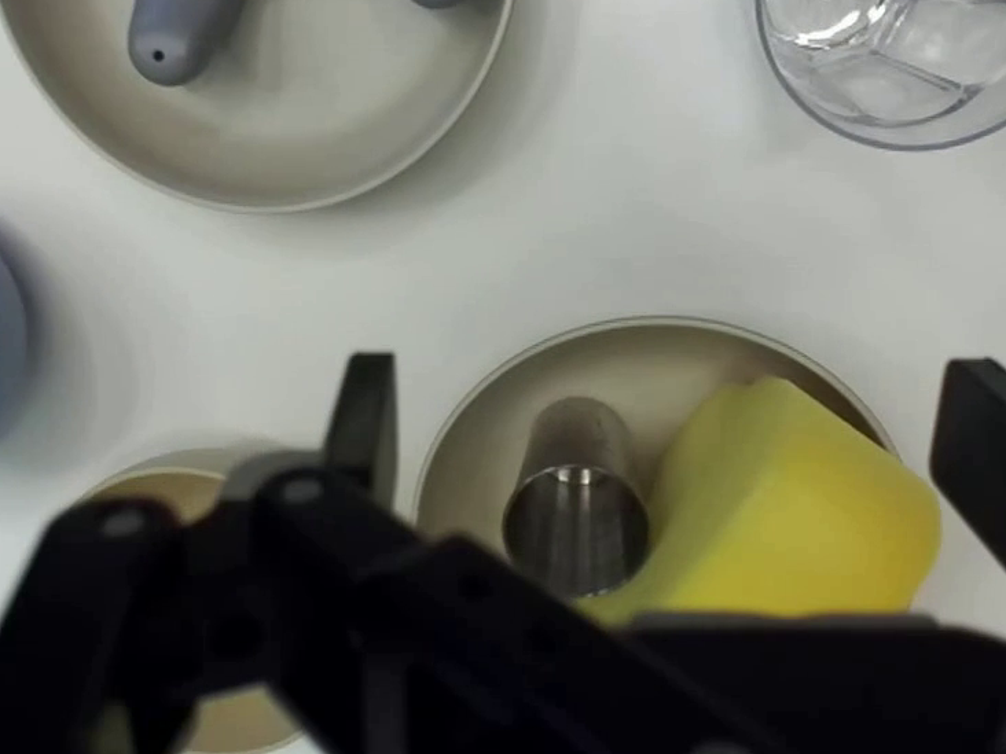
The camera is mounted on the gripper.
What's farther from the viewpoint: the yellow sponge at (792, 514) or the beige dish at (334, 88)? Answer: beige dish
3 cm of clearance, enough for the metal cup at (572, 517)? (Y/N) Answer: N.
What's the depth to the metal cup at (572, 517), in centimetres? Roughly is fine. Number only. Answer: 41
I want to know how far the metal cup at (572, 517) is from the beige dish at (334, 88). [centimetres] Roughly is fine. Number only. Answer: 21
